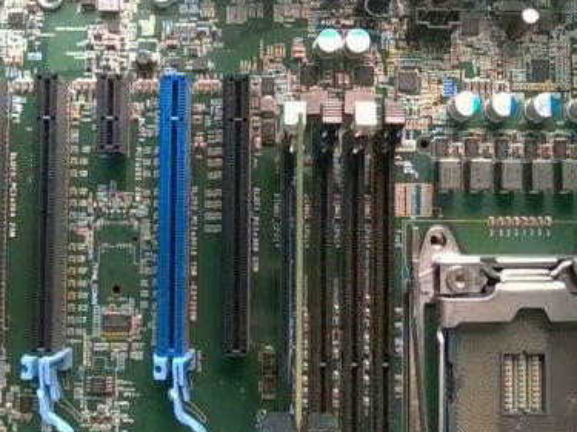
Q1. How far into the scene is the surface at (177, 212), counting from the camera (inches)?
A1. Around 7.7 inches.

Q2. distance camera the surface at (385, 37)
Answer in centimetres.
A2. Around 20.9 centimetres.

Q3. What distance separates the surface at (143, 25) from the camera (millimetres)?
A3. Around 204 millimetres.

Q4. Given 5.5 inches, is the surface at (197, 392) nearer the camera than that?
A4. Nope.

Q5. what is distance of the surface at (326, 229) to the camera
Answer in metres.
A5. Around 0.204 metres.

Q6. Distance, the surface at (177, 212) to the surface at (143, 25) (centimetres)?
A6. Around 6.6 centimetres.

